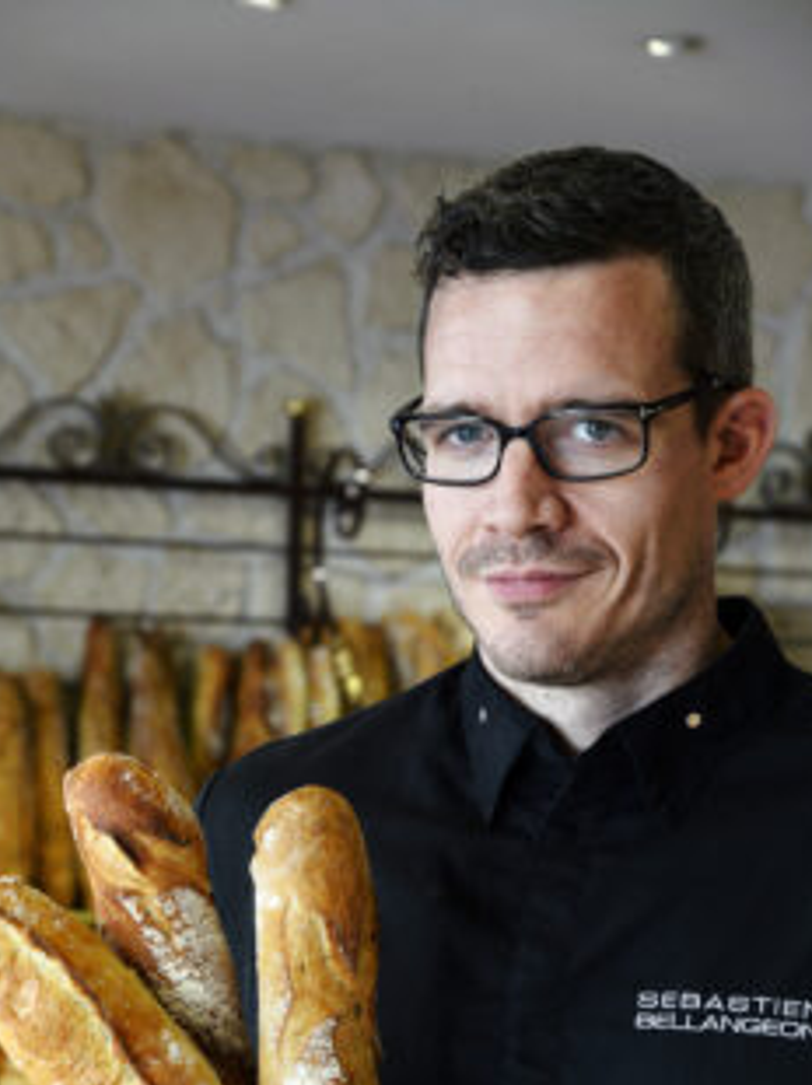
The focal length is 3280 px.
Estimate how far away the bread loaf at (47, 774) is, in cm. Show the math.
Edge pixels: (44, 671), (62, 903)
Actual size: about 28.9 cm
Size in pixels = sqrt((62 - 44)^2 + (903 - 671)^2) = 233 px
Distance from the camera = focal length * actual size / size in pixels = 3280 * 28.9 / 233 = 406.8 cm
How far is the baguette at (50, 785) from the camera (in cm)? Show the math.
Edge pixels: (43, 670), (61, 902)
Actual size: about 29.0 cm
Size in pixels = sqrt((61 - 43)^2 + (902 - 670)^2) = 233 px
Distance from the camera = focal length * actual size / size in pixels = 3280 * 29.0 / 233 = 408.2 cm
